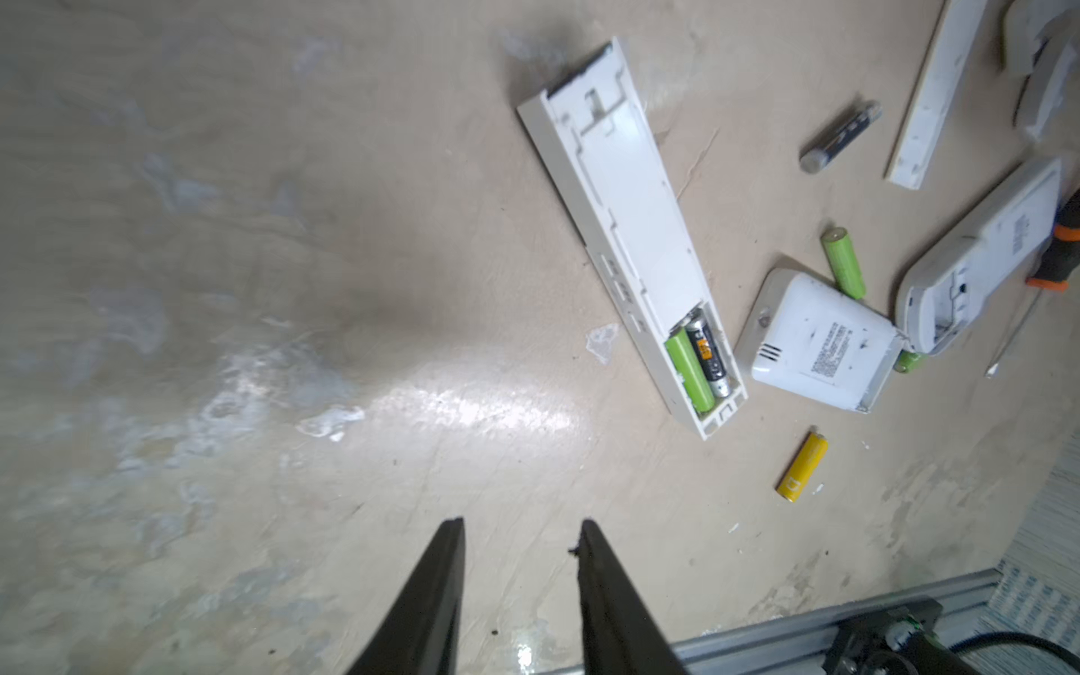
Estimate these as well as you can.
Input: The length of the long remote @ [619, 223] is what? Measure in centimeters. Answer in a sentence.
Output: Measured along its longest side, the long remote @ [619, 223] is about 14.6cm.
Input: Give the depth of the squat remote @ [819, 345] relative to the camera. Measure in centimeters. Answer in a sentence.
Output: The z-distance from the camera to the squat remote @ [819, 345] is 19.1cm.
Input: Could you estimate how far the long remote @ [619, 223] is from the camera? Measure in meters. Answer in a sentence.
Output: The distance from the camera to the long remote @ [619, 223] is 0.126m.
